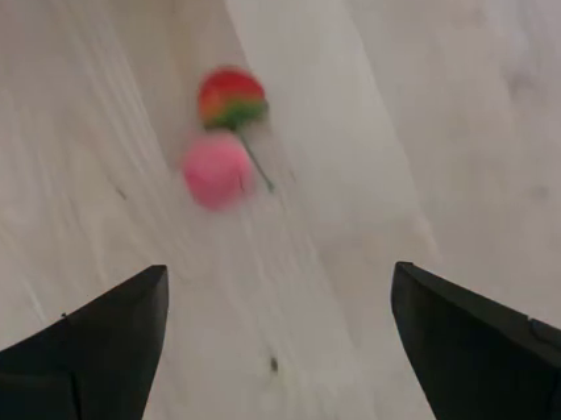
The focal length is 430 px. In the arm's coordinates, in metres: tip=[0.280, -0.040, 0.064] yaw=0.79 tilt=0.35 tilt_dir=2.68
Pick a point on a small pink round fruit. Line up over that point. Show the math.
Small pink round fruit: pixel (216, 161)
Where the gripper would land: (282, 247)
Error right in the image ≈ -0.025 m
Error up in the image ≈ 0.035 m
Image right, in the arm's axes = (cos(yaw), sin(yaw)) = (cos(0.79), sin(0.79)) = (0.704, 0.710)
Image up, in the arm's axes = (-sin(yaw), cos(yaw)) = (-0.710, 0.704)
Move = error right · image right + error up · image up = -0.025 · (0.704, 0.710) + 0.035 · (-0.710, 0.704) = (-0.042, 0.007) m
Target = tip + move = (0.280, -0.040) + (-0.042, 0.007) = (0.238, -0.033) m
Length of the move = √((-0.042)² + 0.007²) = 0.043 m
Lined up already (within 0.02 m)? 0.043 ≥ 0.02, so no
